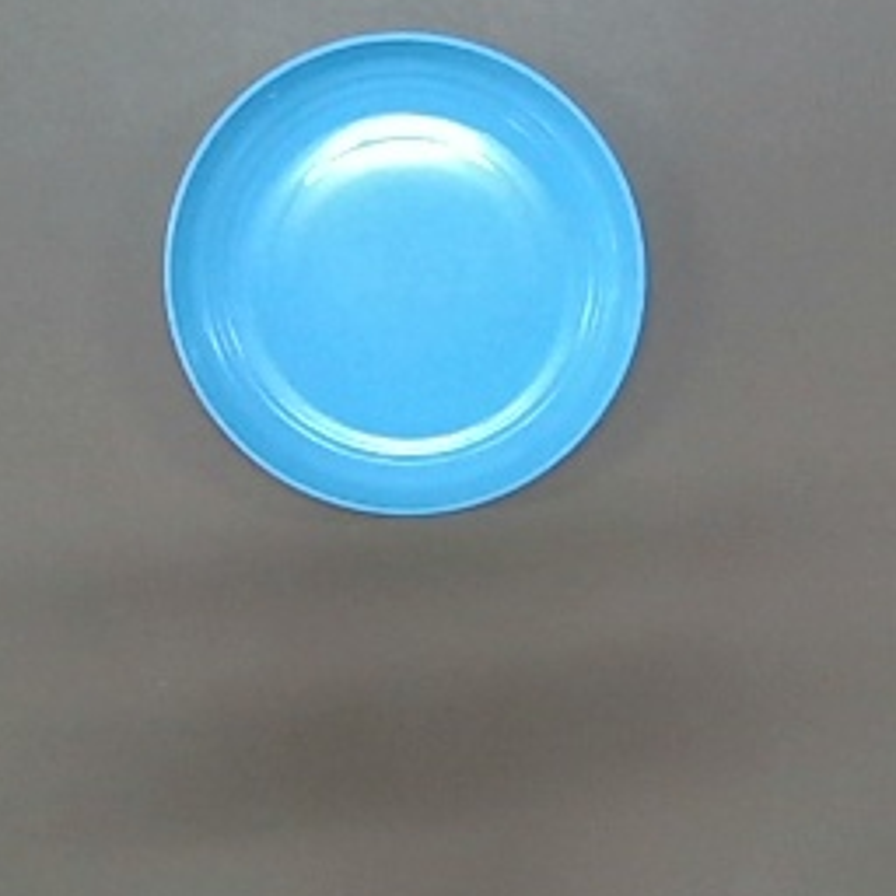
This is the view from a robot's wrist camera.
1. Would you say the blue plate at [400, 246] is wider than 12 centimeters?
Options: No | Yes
Yes
